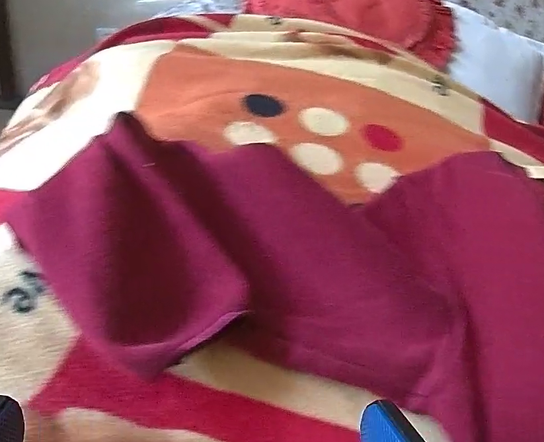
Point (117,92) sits 36.4 centimetres from the camera.
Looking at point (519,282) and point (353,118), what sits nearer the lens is point (519,282).
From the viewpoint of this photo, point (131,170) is 22.3 centimetres away.
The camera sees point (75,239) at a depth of 18.2 centimetres.
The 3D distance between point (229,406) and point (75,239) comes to 11.1 centimetres.
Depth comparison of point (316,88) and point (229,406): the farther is point (316,88).
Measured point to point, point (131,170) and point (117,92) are 18.4 centimetres apart.
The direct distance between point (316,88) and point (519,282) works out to 24.9 centimetres.
